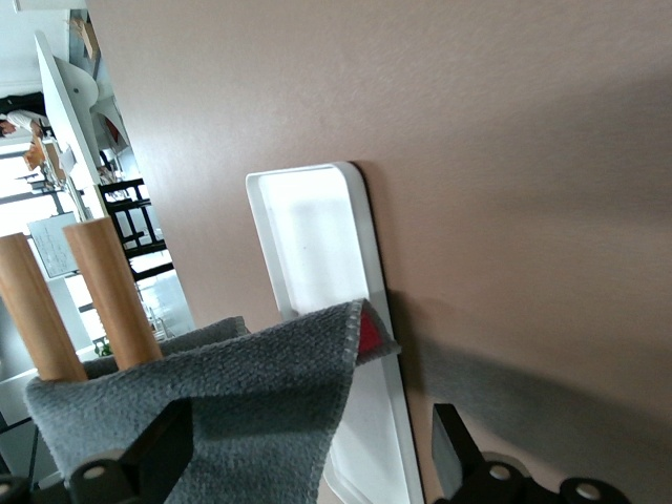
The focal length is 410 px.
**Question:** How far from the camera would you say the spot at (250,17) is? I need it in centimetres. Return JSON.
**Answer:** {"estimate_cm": 19.4}

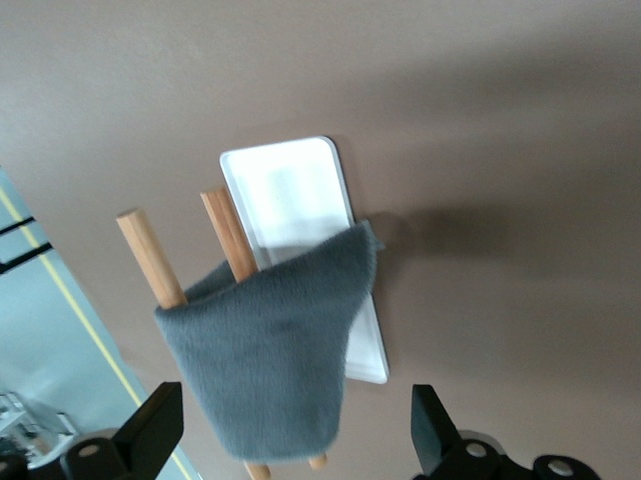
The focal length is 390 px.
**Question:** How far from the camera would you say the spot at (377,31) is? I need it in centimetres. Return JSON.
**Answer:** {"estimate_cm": 22.9}

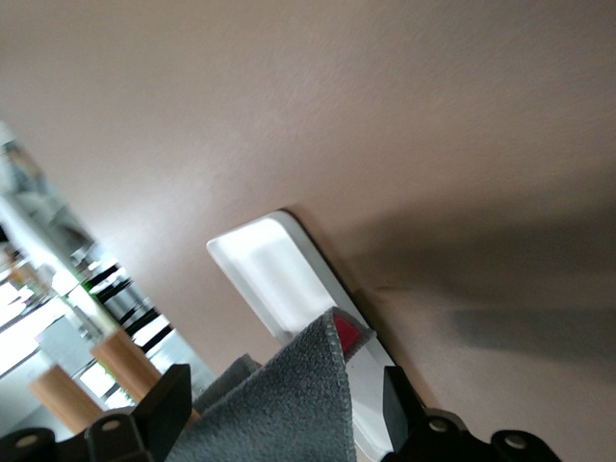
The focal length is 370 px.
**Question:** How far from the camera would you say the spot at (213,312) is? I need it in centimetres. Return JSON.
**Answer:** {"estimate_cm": 39.0}

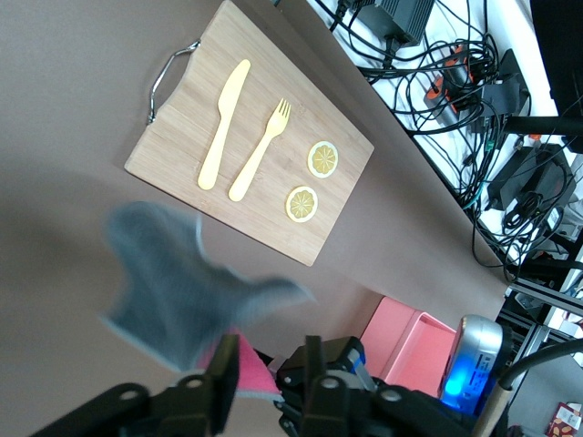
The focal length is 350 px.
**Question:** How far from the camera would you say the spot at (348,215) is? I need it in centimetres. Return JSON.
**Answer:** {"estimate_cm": 65.3}

